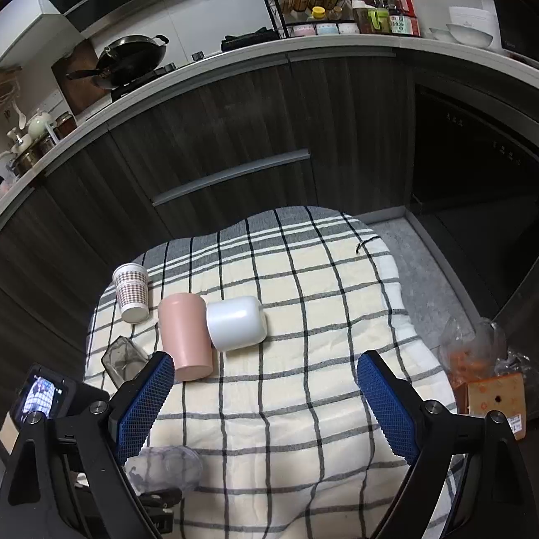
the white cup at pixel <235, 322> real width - 71 mm
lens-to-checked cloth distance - 247 mm
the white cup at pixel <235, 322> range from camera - 303 mm
